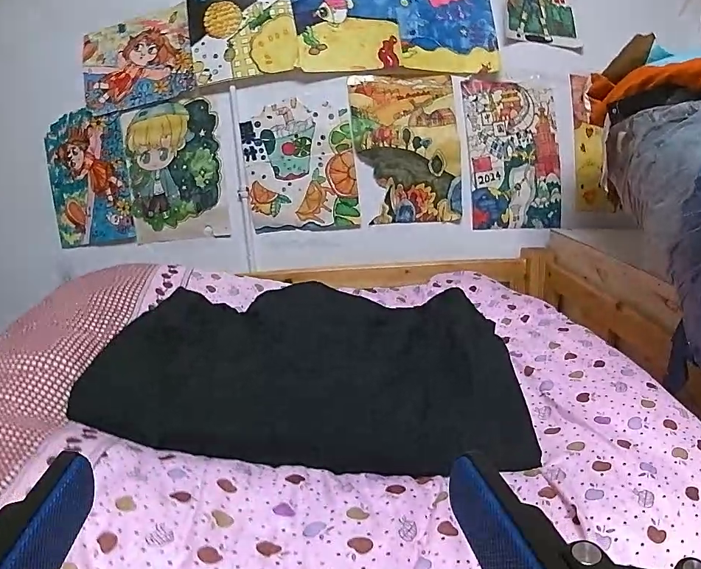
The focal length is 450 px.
In the comparison between the spot at (623, 269) and the spot at (454, 95), the closer to the camera is the spot at (623, 269).
Between the spot at (51, 278) and the spot at (102, 96), the distance is 21.2 in.
Judging by eye, the spot at (61, 206) is 41.3 in from the camera.
Seen from the camera, the spot at (289, 64) lies at a depth of 38.3 in.
Measured from the camera, the spot at (102, 96) is 38.4 in away.
The nearer to the camera, of the spot at (51, 278) and the spot at (382, 466), is the spot at (382, 466).
The spot at (289, 64) lies at a distance from the spot at (61, 206) of about 28.1 in.
The distance separating the spot at (382, 466) and the spot at (623, 269) is roughly 24.9 in.
